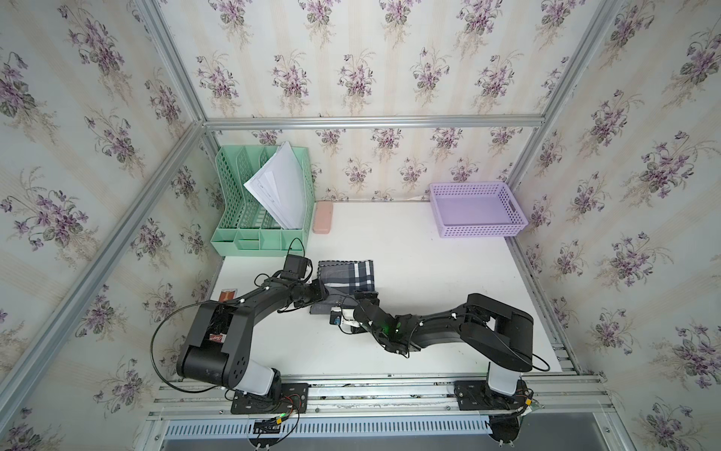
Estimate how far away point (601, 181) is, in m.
0.783
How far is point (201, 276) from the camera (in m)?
0.979
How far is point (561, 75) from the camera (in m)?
0.873
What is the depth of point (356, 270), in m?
1.001
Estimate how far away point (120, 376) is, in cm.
65.0
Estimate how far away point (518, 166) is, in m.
1.120
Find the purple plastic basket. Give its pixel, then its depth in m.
(486, 208), 1.181 m
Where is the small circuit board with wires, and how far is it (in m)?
(266, 424), 0.720 m
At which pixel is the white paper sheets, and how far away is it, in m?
(279, 185), 0.966 m
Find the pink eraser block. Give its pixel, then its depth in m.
(323, 214), 1.181 m
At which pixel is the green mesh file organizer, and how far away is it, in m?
(246, 227), 1.095 m
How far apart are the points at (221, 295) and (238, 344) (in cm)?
55.7
